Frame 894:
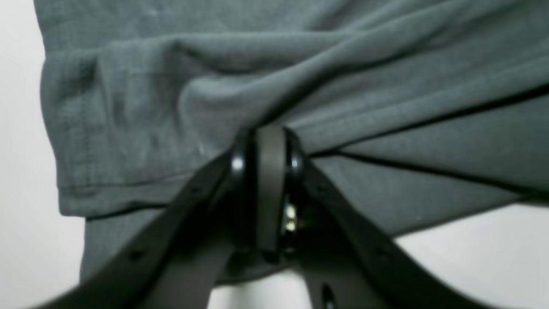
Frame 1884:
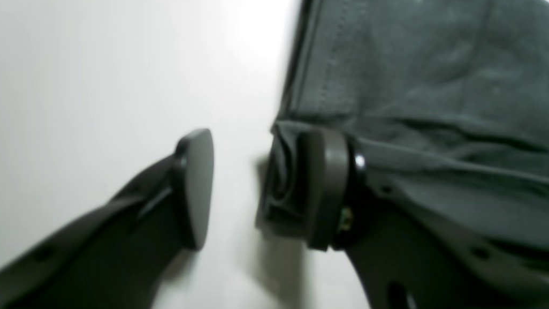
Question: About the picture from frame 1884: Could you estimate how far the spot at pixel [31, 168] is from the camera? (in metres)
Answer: 0.114 m

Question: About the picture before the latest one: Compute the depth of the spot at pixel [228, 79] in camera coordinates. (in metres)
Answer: 0.133 m

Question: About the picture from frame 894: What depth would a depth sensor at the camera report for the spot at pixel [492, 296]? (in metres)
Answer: 0.128 m

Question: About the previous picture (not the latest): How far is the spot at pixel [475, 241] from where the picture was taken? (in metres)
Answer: 0.129 m

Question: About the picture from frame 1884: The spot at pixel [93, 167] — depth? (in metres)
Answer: 0.119 m

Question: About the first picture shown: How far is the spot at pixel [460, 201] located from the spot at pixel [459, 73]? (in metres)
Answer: 0.053 m

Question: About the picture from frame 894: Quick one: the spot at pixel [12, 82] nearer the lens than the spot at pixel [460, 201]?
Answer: No

